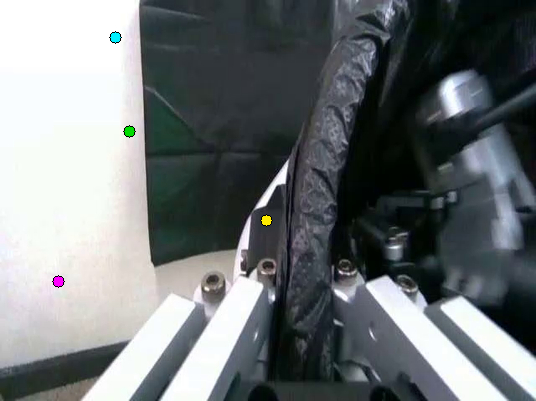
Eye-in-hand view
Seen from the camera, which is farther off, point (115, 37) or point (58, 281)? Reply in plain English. I think point (58, 281).
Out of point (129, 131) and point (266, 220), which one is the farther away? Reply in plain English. Point (129, 131) sits farther back.
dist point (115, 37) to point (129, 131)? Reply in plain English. 0.077 metres or so.
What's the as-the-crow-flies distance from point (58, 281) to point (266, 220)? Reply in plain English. Just about 0.375 metres.
